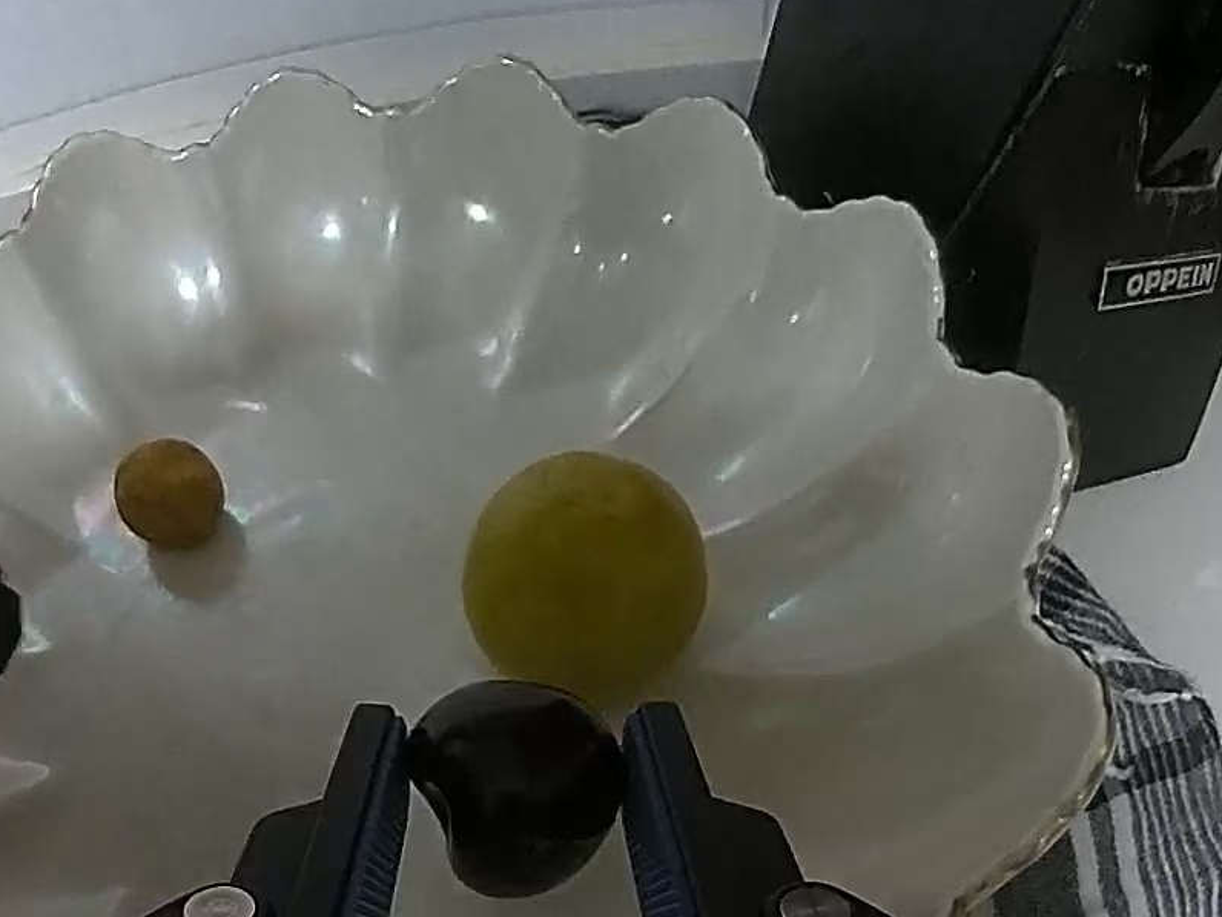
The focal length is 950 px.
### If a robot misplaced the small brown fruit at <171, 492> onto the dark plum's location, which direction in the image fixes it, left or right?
left

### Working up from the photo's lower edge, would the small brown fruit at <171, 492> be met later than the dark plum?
yes

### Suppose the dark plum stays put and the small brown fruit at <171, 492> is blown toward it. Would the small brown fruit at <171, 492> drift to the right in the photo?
yes

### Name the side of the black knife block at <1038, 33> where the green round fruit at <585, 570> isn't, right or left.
right

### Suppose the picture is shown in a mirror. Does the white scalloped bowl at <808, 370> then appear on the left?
yes

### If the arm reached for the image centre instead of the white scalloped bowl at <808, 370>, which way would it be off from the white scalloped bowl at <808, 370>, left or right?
left

